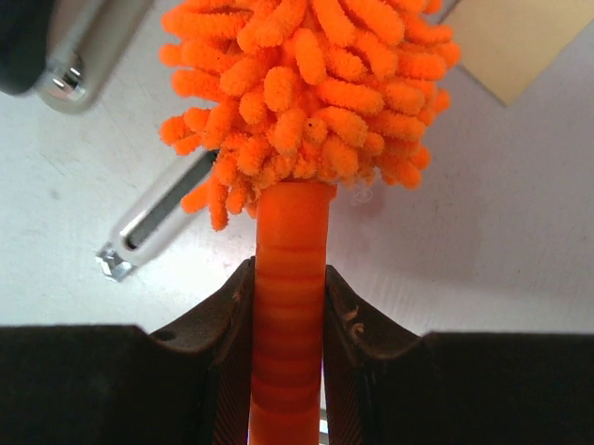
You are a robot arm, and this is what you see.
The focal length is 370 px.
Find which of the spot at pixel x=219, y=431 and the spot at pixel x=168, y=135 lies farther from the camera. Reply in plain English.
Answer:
Looks like the spot at pixel x=168, y=135.
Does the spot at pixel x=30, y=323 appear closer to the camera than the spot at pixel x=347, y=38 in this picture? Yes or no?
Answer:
No
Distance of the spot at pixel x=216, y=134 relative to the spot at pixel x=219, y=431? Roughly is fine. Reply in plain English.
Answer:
Approximately 76 mm.
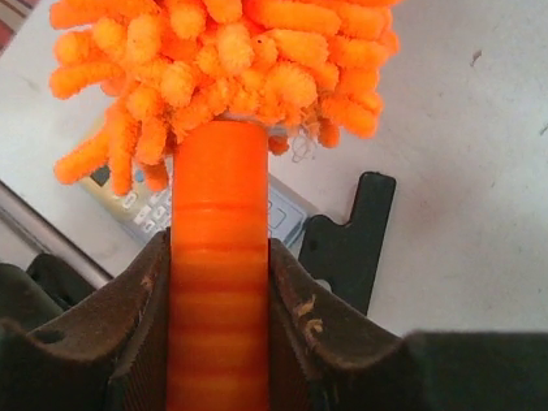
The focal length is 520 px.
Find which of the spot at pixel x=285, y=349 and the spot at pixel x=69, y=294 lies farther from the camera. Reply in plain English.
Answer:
Looks like the spot at pixel x=69, y=294.
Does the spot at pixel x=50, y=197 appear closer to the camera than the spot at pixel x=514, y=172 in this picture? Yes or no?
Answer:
No
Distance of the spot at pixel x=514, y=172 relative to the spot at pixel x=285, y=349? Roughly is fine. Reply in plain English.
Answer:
Approximately 245 mm.
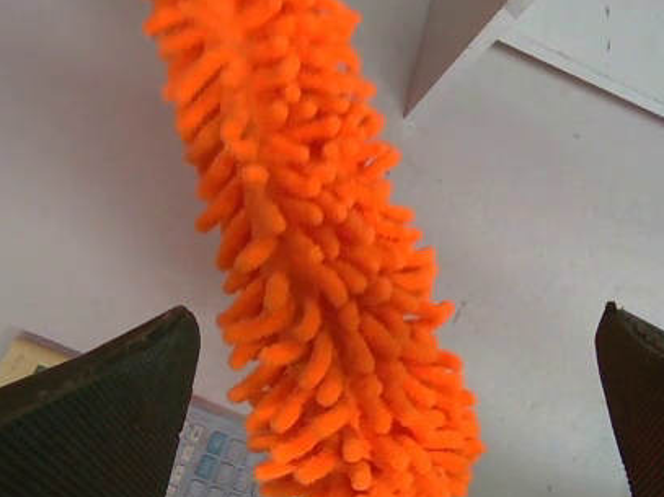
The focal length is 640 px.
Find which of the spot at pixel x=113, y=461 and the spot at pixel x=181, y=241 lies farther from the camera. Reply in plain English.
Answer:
Looks like the spot at pixel x=181, y=241.
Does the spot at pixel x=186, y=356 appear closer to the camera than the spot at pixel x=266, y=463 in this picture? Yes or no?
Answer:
Yes
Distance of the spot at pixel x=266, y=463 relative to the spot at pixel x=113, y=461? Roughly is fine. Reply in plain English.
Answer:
Approximately 114 mm.
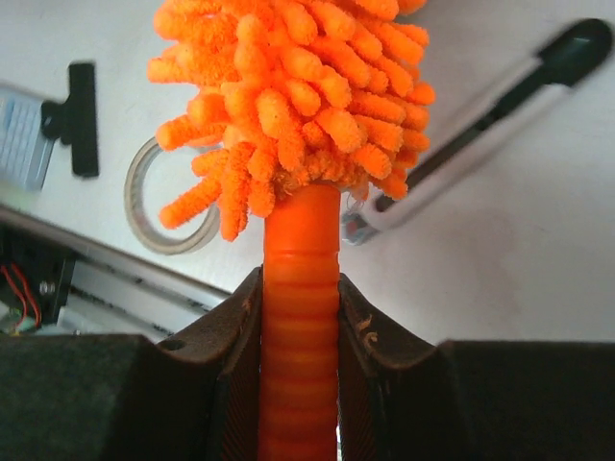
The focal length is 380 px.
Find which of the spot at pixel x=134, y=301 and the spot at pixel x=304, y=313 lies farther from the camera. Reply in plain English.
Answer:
Looks like the spot at pixel x=134, y=301.
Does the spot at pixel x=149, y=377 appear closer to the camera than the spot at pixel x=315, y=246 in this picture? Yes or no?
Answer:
Yes
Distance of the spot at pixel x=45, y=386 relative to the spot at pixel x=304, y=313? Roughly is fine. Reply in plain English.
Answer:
Approximately 87 mm.
